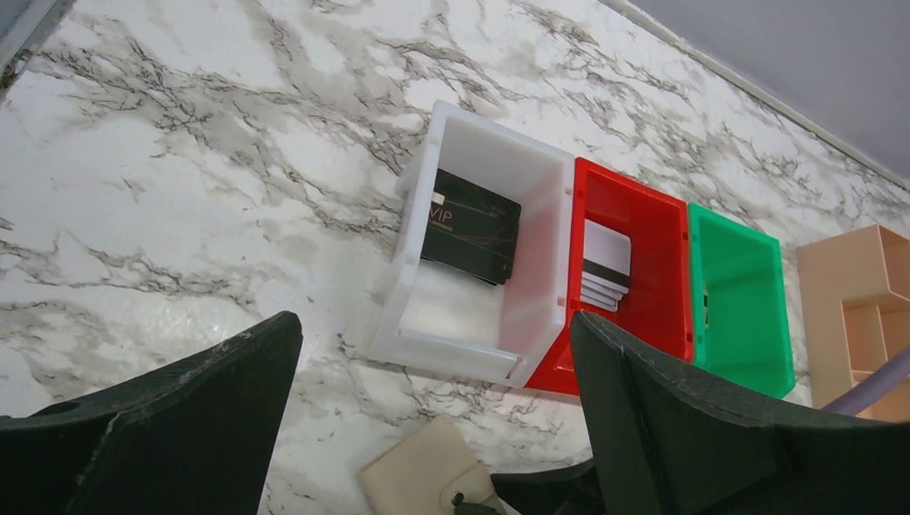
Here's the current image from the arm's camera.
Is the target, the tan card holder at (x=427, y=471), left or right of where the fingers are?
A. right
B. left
B
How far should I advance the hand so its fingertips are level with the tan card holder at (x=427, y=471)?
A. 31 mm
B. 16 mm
B
